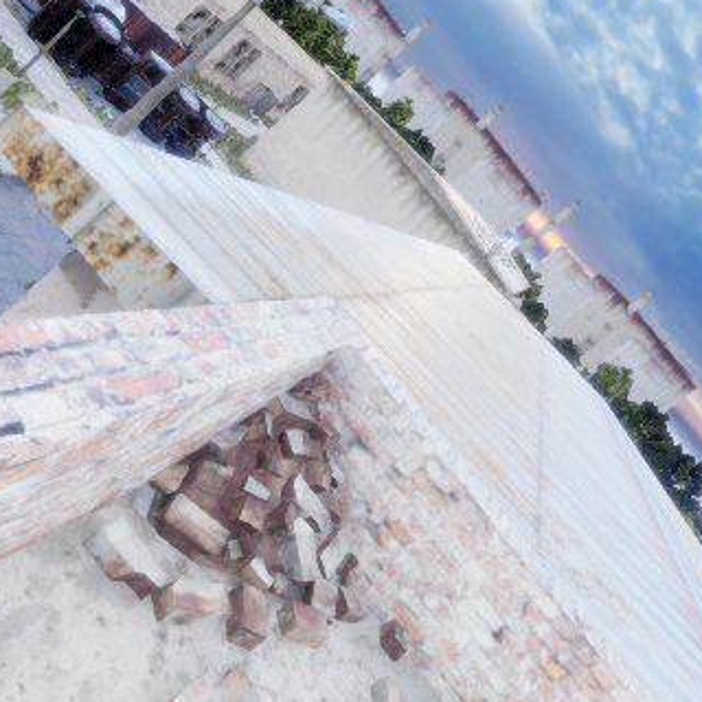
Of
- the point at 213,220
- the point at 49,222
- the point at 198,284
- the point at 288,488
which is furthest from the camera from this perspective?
the point at 49,222

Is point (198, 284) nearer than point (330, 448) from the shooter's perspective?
No

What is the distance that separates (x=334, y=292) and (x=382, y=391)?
2939 mm

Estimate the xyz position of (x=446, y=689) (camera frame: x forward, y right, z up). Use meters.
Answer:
(3.62, 0.51, -1.73)

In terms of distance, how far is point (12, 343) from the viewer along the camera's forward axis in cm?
161

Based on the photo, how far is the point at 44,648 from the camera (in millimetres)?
2183

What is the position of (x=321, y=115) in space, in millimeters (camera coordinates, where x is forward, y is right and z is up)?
(41559, -1537, 13998)

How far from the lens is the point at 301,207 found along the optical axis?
8326 mm

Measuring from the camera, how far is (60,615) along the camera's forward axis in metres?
2.29

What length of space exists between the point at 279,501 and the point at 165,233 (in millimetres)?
1949

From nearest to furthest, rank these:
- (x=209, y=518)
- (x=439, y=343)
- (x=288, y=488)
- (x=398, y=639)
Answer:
1. (x=209, y=518)
2. (x=288, y=488)
3. (x=398, y=639)
4. (x=439, y=343)

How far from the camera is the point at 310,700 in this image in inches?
114

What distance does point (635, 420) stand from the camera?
237 ft

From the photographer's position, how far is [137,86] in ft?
106

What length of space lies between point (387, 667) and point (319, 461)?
105cm

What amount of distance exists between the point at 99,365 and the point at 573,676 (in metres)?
2.85

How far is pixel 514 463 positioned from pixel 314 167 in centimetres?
3759

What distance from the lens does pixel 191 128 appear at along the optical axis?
3437 centimetres

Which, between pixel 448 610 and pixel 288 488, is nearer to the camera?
pixel 288 488

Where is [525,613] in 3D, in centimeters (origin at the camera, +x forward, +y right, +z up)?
(347, 89, -131)

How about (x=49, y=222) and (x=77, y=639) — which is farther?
(x=49, y=222)

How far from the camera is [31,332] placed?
1682 mm

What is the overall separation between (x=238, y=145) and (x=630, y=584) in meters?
43.3
